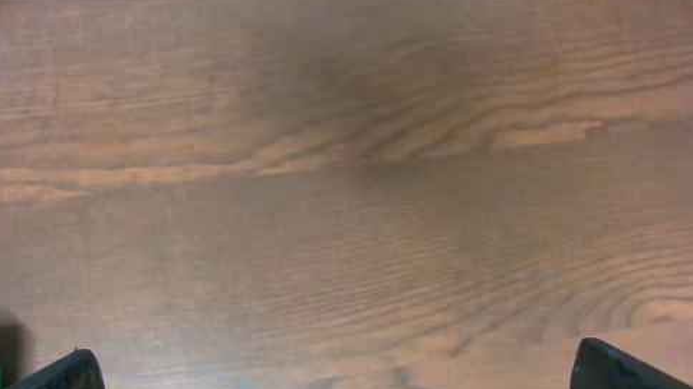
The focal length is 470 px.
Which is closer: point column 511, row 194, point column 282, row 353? point column 282, row 353
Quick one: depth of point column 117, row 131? 40.7 cm
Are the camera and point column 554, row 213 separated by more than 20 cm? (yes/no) yes
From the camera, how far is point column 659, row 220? 44.5 cm
